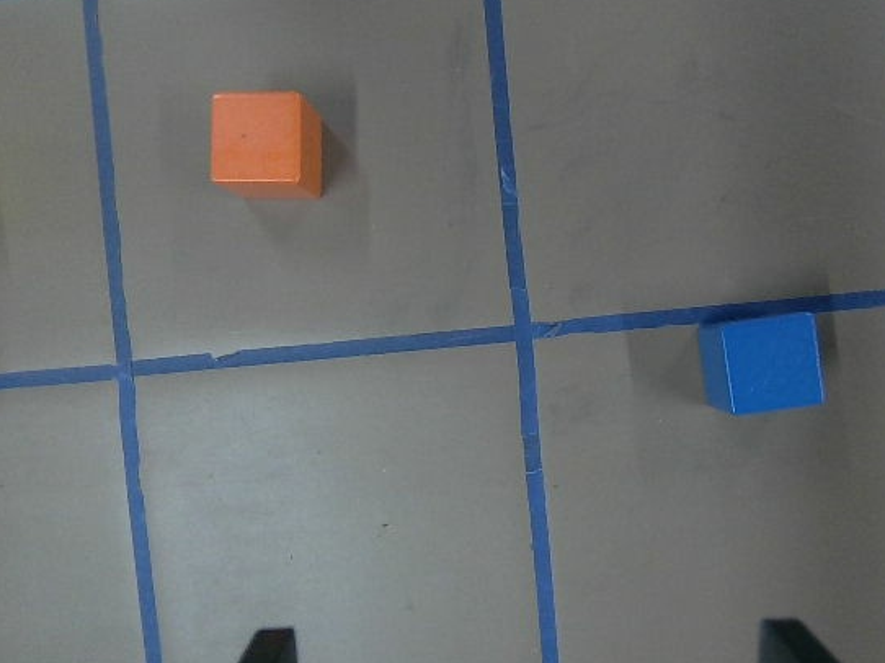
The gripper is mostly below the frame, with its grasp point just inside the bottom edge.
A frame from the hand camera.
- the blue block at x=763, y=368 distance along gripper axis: 25 cm.
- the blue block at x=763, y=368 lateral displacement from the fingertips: 14 cm to the right.
